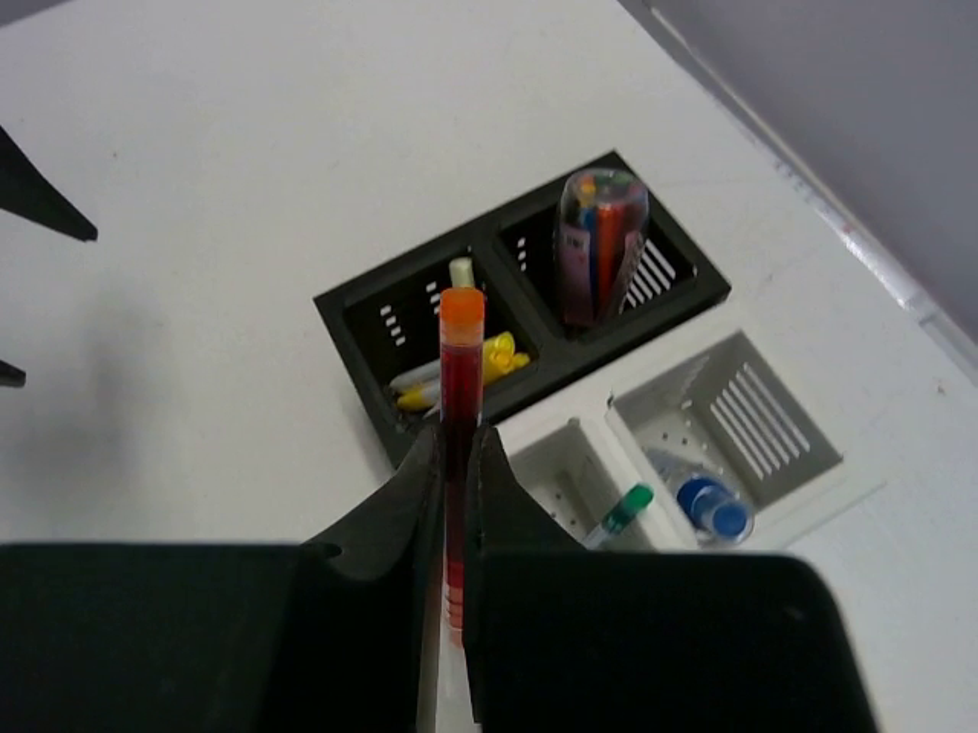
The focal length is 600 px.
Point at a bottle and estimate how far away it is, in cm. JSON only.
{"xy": [718, 512], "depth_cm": 24.2}
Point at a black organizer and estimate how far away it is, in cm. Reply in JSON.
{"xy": [382, 313], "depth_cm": 33.7}
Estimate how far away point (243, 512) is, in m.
0.406
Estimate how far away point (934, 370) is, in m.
0.406
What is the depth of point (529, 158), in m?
0.505
